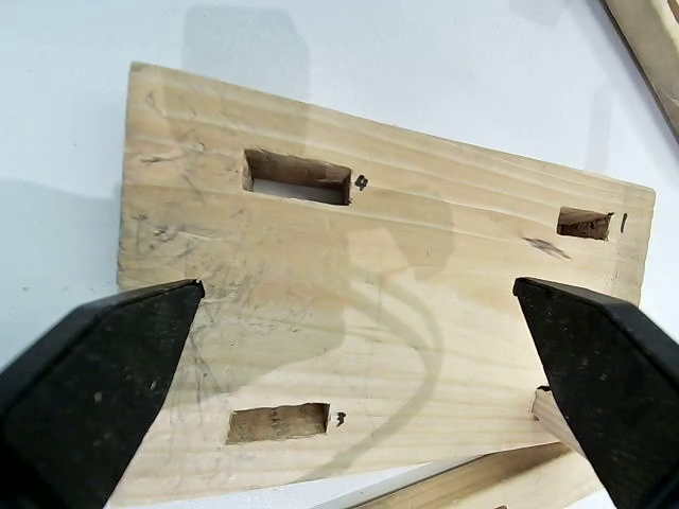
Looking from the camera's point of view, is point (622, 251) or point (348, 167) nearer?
point (348, 167)

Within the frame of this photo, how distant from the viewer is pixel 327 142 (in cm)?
11.1

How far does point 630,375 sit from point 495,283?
8.1 cm

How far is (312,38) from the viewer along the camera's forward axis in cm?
13.6

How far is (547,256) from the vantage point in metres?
0.146

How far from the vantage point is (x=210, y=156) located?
0.330 feet

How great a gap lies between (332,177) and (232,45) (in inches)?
2.57

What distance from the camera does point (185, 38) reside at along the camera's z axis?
0.121 meters

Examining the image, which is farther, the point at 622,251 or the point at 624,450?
the point at 622,251

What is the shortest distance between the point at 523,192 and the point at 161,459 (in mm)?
169

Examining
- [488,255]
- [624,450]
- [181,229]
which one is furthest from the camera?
[488,255]

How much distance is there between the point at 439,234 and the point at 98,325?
110mm

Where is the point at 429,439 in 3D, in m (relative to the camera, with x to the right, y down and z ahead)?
(0.034, 0.071, 0.136)

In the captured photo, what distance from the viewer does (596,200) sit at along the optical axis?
15.2cm

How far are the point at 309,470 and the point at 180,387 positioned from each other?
5.6 cm

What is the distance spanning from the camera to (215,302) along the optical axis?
10.6cm

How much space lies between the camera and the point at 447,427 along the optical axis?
0.455ft

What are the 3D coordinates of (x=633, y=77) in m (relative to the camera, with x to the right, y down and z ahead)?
(0.181, -0.123, 0.201)

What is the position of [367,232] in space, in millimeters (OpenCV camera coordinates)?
(7, -14, 119)

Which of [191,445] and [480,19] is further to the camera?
[480,19]

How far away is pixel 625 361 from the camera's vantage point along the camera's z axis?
0.201ft

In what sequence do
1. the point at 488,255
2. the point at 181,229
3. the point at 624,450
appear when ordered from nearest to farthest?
1. the point at 624,450
2. the point at 181,229
3. the point at 488,255

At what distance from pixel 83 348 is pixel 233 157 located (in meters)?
0.068
